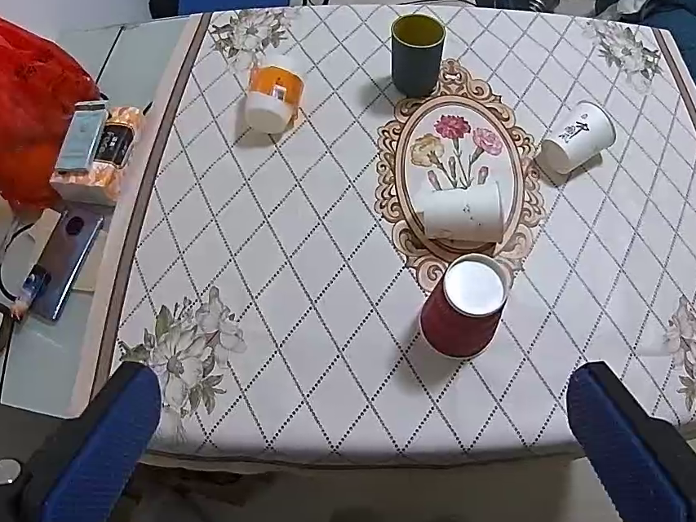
Input: From the camera's view, is it untrue that the floral oval medallion is not to the left of the white cup at pixel (586,134)?
Output: Yes
Input: After rotating the image 360 degrees, does the red paper cup at pixel (463,307) appear to the left of the white cup at pixel (586,134)?
Output: Yes
Input: If an object sitting exactly at the photo's centre swapped places with the floral oval medallion, which way would that object move, right or left?
Output: Right
